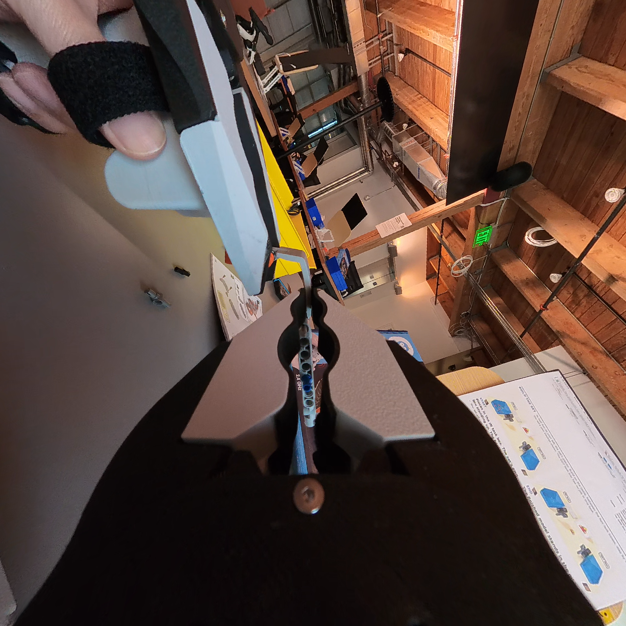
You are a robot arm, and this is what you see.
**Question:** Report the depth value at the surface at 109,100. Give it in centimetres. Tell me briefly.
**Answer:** About 9.0 cm.

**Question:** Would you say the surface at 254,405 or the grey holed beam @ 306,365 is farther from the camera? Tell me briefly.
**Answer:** Looks like the grey holed beam @ 306,365.

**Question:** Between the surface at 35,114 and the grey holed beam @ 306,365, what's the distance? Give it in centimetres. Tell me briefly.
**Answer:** approx 18.1 cm

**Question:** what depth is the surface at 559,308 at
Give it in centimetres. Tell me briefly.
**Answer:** Depth: 367.8 cm.

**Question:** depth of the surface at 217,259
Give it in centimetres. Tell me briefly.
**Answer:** Roughly 34.4 cm.

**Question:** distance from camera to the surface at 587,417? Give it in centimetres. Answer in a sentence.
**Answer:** The surface at 587,417 sits about 50.6 cm away.

